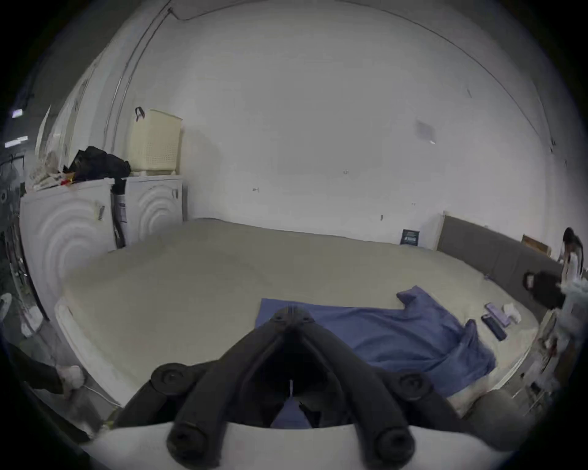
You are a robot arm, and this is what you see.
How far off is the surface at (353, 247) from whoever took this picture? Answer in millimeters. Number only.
1036
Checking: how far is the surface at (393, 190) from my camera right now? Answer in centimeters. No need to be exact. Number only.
117
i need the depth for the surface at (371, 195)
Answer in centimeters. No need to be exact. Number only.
119
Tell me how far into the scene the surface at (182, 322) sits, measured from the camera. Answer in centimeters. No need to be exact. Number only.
31
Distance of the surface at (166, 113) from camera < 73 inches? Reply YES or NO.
YES
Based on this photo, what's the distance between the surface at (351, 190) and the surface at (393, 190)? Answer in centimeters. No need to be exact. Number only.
35
